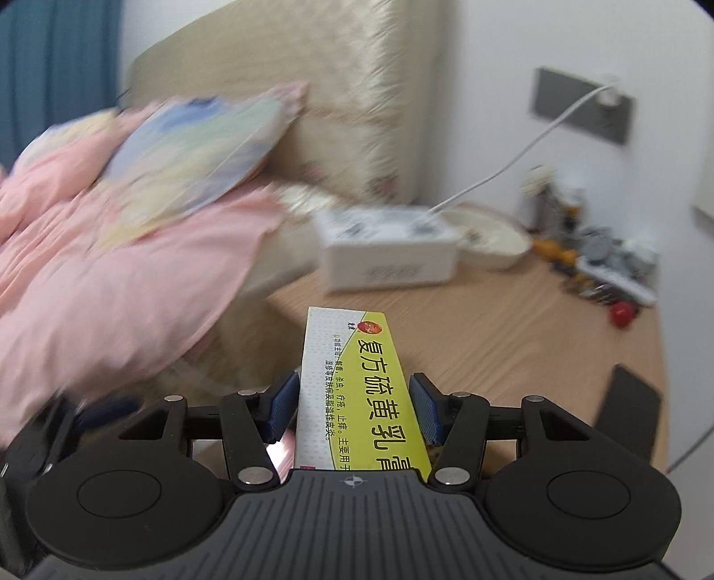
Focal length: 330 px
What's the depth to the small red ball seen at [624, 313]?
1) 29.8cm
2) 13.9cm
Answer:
1)
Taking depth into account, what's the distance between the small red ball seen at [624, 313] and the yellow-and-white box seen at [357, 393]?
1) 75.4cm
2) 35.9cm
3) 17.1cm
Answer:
2)
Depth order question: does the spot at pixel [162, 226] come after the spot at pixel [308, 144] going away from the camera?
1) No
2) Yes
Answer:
1)
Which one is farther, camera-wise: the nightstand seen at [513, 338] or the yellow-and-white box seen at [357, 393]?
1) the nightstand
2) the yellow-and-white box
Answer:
1)
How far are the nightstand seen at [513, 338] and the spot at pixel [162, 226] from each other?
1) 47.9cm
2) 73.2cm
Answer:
1)
